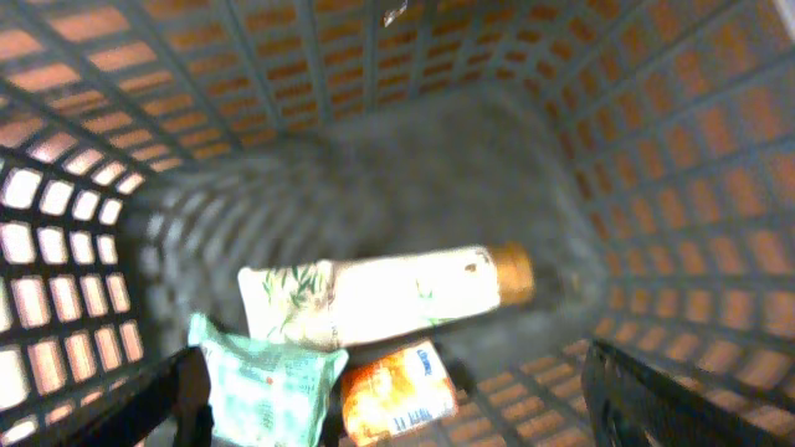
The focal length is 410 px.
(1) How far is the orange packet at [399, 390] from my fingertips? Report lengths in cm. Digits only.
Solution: 19.9
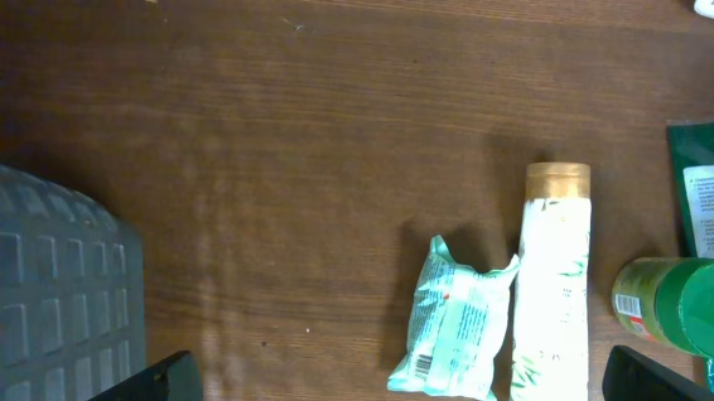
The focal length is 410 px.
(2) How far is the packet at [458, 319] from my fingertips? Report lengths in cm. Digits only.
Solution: 22.2
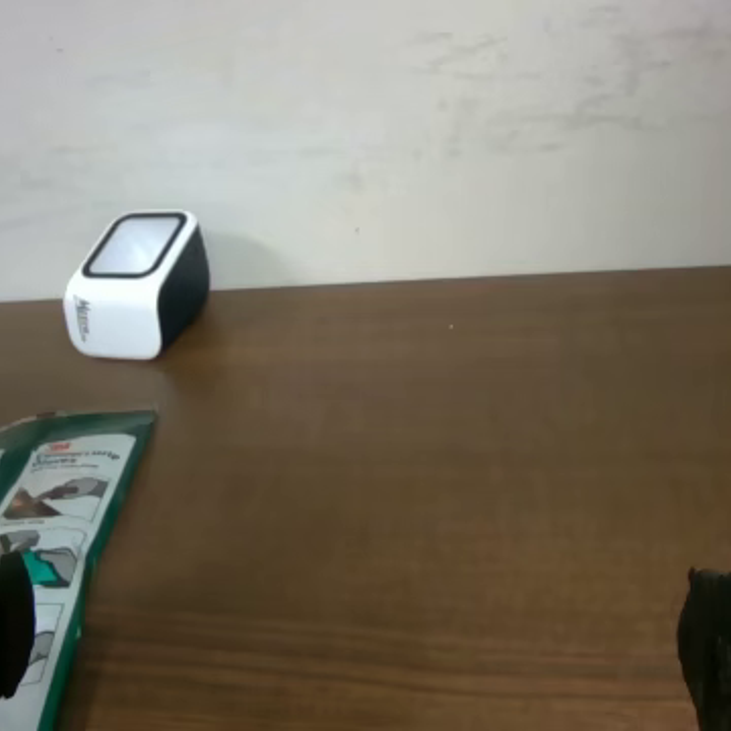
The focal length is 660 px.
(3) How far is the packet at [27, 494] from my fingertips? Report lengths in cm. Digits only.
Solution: 32.7
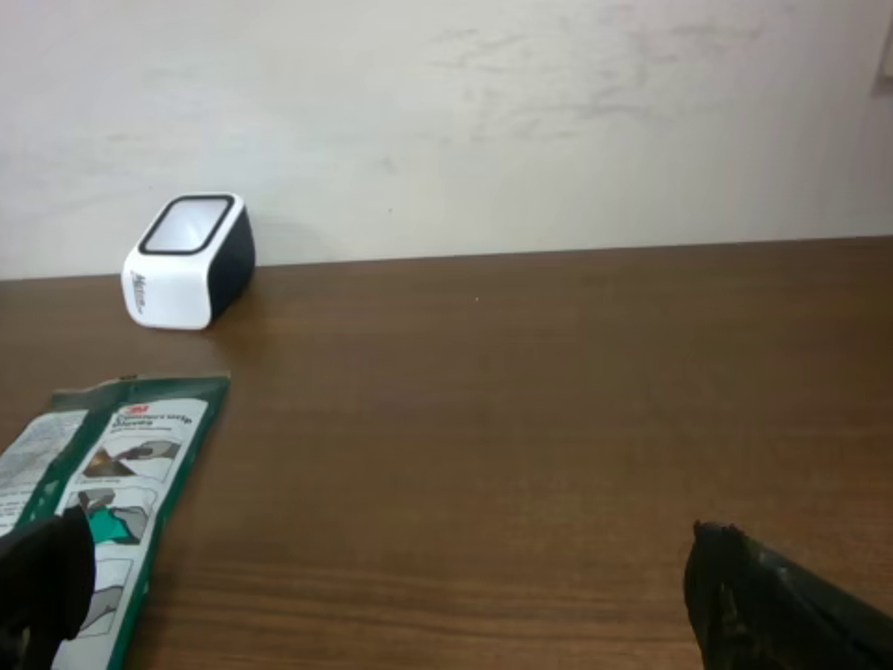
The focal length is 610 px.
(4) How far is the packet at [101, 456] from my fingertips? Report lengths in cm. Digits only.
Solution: 32.0
